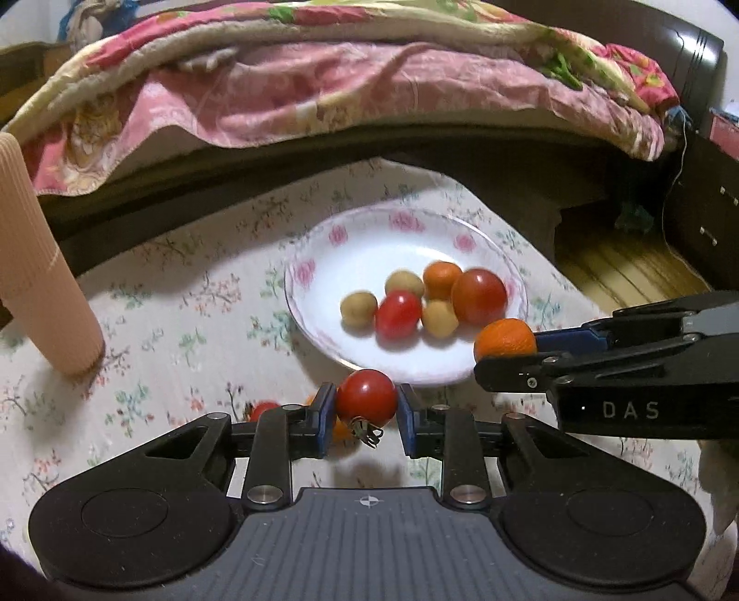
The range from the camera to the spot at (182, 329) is 0.252 m.
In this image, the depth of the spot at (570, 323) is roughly 0.277 m.
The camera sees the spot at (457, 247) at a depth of 0.308 m.
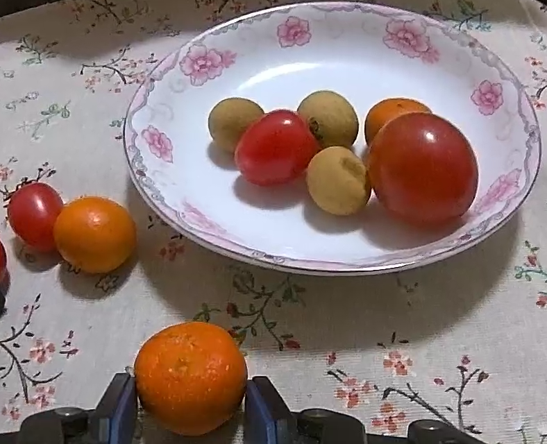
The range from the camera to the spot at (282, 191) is 0.229 m.
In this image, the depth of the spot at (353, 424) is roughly 0.094 m.
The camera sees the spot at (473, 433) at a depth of 0.159 m.
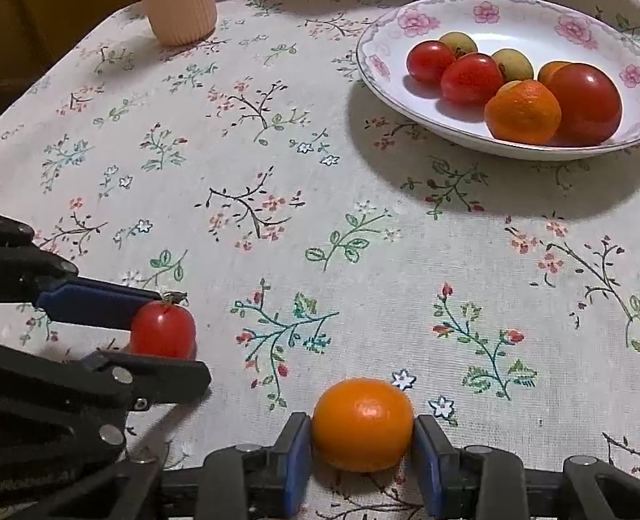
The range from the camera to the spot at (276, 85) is 0.312 m.
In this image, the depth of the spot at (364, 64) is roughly 0.258 m.
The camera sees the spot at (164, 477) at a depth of 0.087 m.
